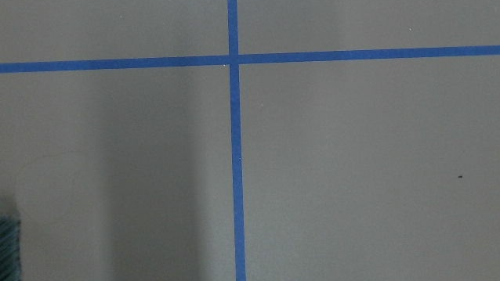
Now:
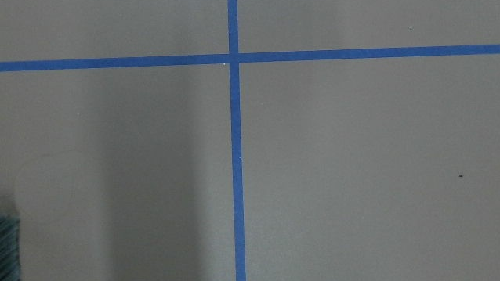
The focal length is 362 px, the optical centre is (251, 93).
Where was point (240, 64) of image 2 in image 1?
[240, 65]
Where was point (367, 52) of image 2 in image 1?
[366, 53]
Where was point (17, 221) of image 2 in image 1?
[18, 222]
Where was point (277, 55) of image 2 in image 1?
[276, 56]
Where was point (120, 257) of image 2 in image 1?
[120, 258]
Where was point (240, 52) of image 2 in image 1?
[240, 54]
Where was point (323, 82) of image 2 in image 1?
[322, 83]
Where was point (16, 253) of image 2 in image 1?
[17, 254]
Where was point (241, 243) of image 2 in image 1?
[241, 244]
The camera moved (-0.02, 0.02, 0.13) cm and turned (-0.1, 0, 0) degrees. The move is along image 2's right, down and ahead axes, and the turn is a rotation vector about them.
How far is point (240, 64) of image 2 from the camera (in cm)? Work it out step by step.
In image 1: (240, 65)
Lens distortion: small
Corrected for the turn = (240, 65) rotated by (0.1, 0, 0) degrees = (240, 64)
Shift in x = 240 - 240 = 0 px, too small to triangulate
Depth by eye: about 37.1 cm
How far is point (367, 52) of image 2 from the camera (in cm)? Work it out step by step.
In image 1: (366, 53)
Lens distortion: small
Corrected for the turn = (366, 53) rotated by (0.1, 0, 0) degrees = (366, 52)
Shift in x = 366 - 367 = -1 px, too small to triangulate
Depth by eye: about 37.3 cm
